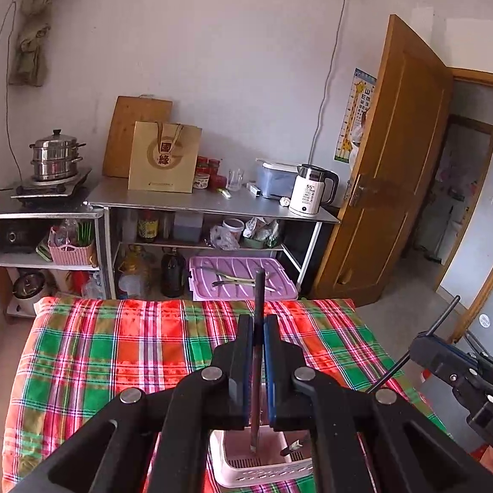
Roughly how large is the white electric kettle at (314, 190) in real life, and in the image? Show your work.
Real size ≈ 23.6 cm
Edge pixels: (309, 215), (319, 167)
Size in pixels = √((319 − 309)² + (215 − 167)²) = 49 px
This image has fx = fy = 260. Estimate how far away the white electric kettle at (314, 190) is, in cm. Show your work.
Depth = focal length × real size / size in pixels = 260 × 23.6 / 49 = 125.2 cm
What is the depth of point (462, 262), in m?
2.19
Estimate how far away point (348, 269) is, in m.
1.60
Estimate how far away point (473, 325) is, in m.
0.79
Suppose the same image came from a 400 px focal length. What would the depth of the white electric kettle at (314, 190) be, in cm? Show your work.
Depth = focal length × real size / size in pixels = 400 × 23.6 / 49 = 192.7 cm
